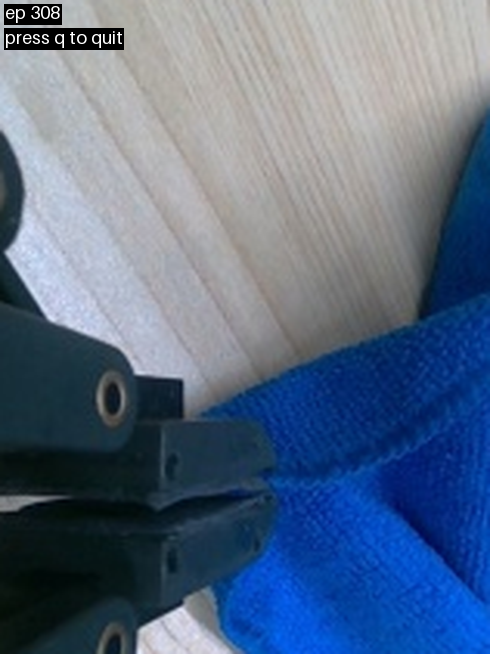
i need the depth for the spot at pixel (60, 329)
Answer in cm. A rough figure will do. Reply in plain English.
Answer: The depth is 6 cm.
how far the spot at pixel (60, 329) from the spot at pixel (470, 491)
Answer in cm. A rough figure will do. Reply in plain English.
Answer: My estimate is 10 cm.
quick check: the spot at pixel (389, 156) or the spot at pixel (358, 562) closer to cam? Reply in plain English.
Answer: Going with the spot at pixel (358, 562).
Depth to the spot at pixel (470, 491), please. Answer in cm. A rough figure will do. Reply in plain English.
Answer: 13 cm or so.
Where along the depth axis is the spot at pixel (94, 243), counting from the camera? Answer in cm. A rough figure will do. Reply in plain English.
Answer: 13 cm, roughly.
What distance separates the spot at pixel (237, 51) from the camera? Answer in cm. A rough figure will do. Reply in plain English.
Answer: I'd estimate 14 cm.
